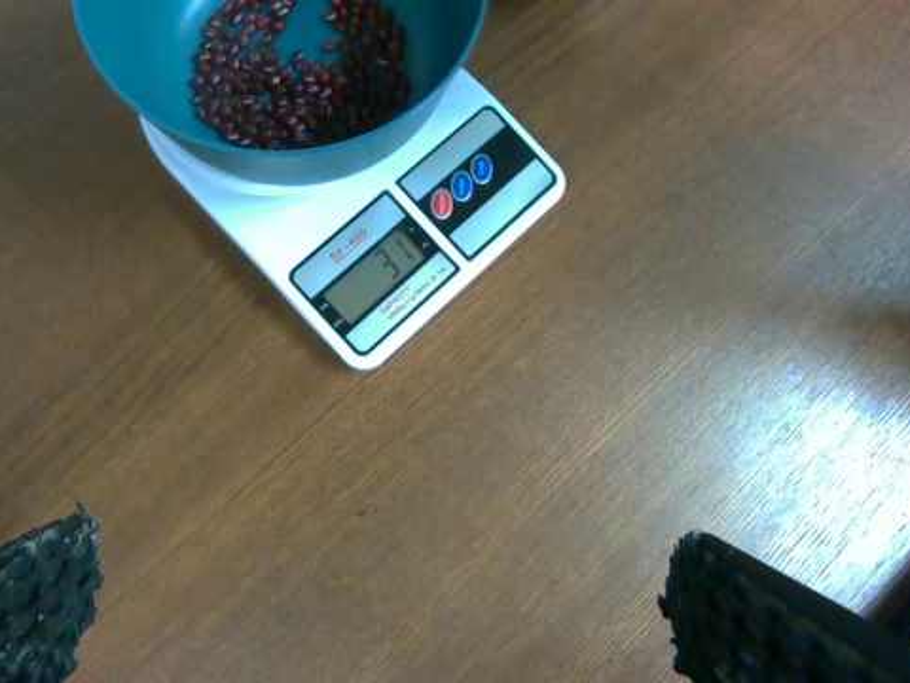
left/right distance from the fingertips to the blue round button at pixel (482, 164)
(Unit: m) 0.047 meters right
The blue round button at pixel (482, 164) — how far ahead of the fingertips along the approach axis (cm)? ~26.1 centimeters
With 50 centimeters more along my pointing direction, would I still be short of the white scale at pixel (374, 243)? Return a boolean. false
